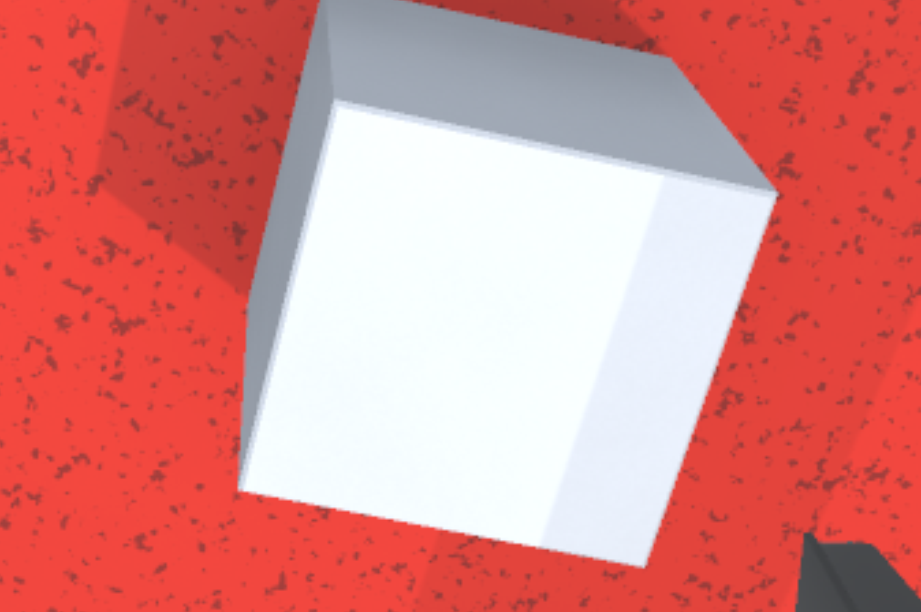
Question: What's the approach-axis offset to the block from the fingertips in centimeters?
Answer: I'd say 7.0 cm.

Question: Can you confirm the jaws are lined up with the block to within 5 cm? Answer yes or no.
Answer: yes

